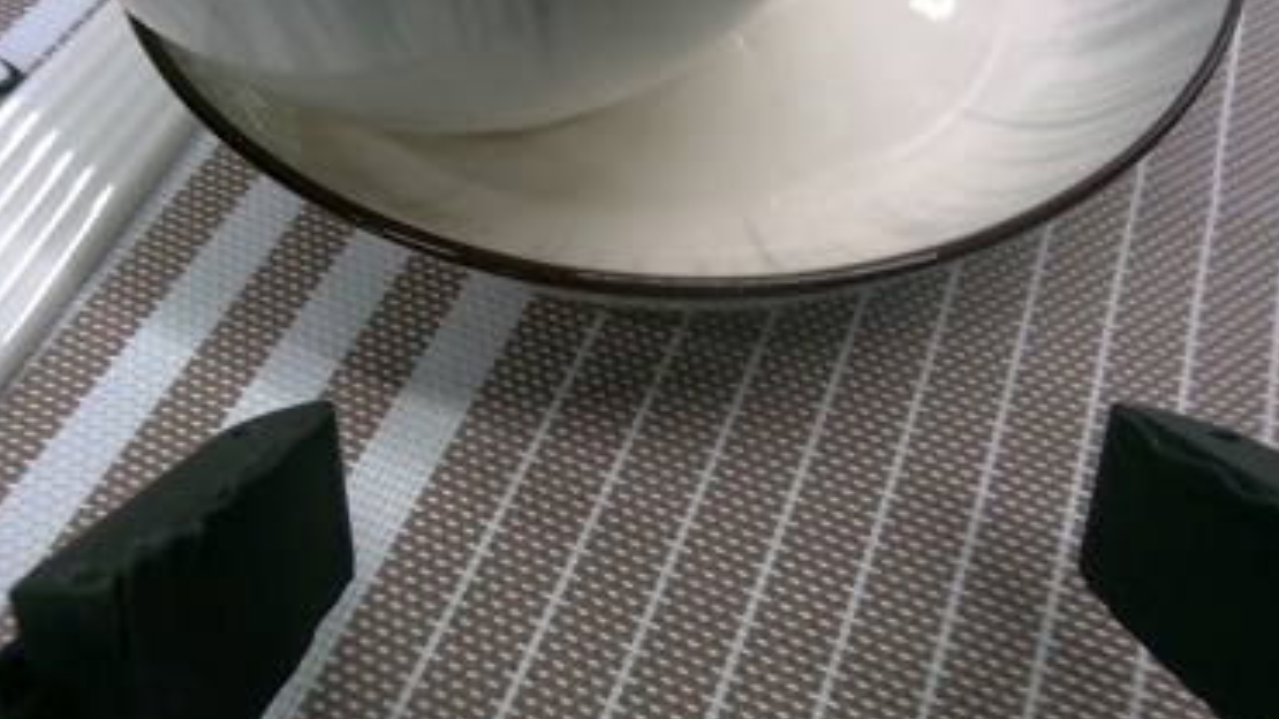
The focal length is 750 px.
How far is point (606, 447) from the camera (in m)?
0.113
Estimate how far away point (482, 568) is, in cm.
10.6
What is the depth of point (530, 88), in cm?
8.6
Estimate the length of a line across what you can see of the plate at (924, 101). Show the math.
Physical span ≈ 12.0 cm
Edge pixels: (277, 176), (1193, 100)
Apparent span = √((1193 - 277)² + (176 - 100)²) = 919 px
